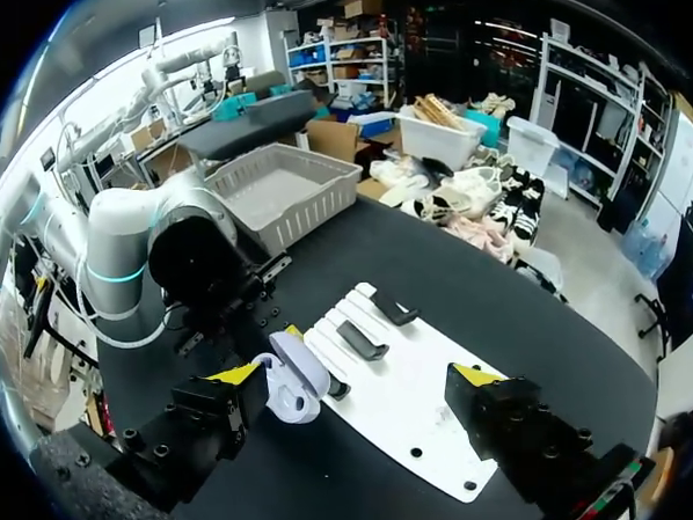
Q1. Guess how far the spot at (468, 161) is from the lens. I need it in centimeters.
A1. 102.7 centimeters or so.

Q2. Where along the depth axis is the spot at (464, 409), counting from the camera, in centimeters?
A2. About 7.6 centimeters.

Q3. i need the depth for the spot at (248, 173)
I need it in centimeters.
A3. The spot at (248, 173) sits about 61.7 centimeters away.

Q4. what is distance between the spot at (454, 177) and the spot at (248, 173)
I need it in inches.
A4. My estimate is 28.5 inches.

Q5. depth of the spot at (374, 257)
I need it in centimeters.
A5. 39.8 centimeters, roughly.

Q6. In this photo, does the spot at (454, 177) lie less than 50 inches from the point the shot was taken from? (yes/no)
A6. Yes

